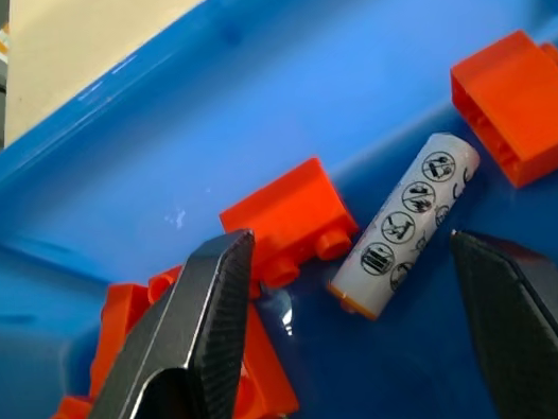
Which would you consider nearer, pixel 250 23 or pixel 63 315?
pixel 250 23

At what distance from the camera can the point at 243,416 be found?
0.320 ft

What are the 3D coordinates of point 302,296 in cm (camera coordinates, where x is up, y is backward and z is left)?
(-2.5, -12.1, -0.7)

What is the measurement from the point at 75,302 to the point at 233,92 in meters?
0.086

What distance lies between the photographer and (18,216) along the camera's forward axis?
104 mm

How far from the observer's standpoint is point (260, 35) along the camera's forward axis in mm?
92

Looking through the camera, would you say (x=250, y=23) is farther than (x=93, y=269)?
No

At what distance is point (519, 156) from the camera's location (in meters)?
0.095

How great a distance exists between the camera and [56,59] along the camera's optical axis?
0.251 meters

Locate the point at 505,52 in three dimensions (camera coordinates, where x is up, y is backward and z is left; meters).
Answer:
(0.040, -0.105, -0.058)

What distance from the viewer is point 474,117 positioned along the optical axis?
4.31 inches

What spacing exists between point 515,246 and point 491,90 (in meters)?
0.044

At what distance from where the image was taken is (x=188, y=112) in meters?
0.100

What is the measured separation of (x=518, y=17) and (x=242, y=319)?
0.108 meters

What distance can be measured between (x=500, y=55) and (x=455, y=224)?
0.045m

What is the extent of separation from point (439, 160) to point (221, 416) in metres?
0.081

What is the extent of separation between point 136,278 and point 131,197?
0.038 meters

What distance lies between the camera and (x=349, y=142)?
125 mm

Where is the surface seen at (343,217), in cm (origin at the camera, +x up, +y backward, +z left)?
(-0.2, -11.0, -1.7)

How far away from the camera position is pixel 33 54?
0.865 ft
